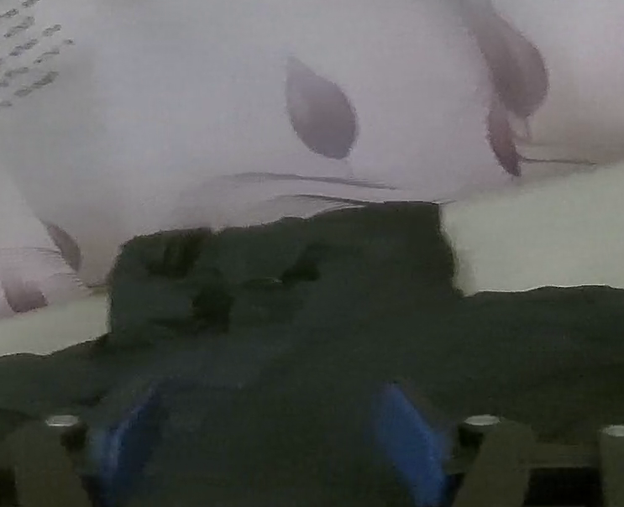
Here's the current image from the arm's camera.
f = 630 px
Query: Estimate the distance between the camera and the spot at (81, 28).
Result: 47.3 cm
Query: So how far away from us is the spot at (239, 249) in this picture?
Result: 43.1 cm
Query: Estimate the camera's range to the spot at (41, 6).
Result: 45.6 cm
Query: Estimate how far the spot at (479, 50) lies from the spot at (531, 473) in the physical scene.
Result: 41.4 cm
Query: The spot at (12, 180) from the spot at (239, 249), distance?
Result: 29.9 cm
Query: Less than 10 cm from the camera: is that where the spot at (531, 473) is?
Result: Yes
Query: The spot at (479, 50) — depth?
Result: 44.1 cm
